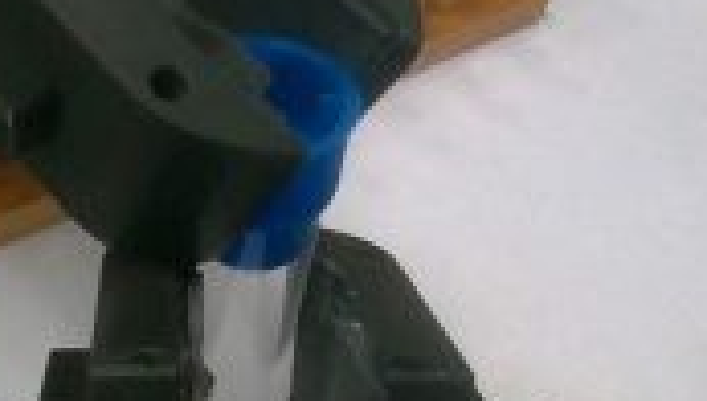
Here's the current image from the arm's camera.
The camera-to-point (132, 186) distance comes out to 8cm.
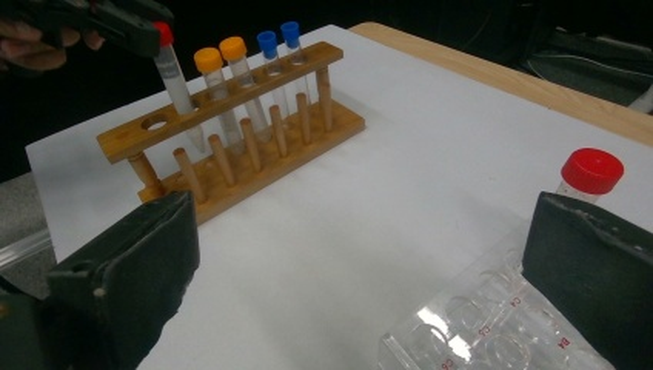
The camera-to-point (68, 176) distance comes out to 37cm.
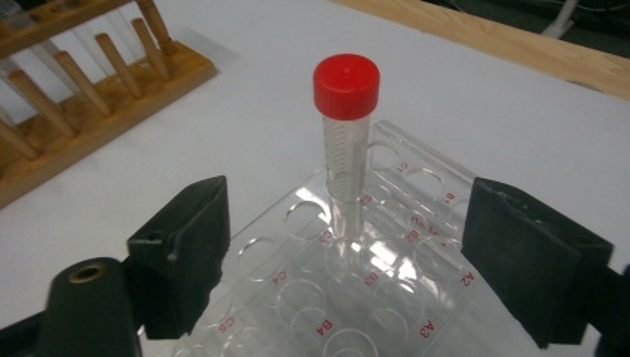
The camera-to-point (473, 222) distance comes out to 9cm.
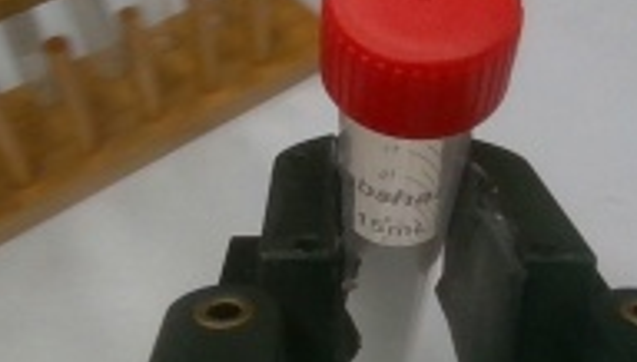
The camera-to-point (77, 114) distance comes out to 29cm.
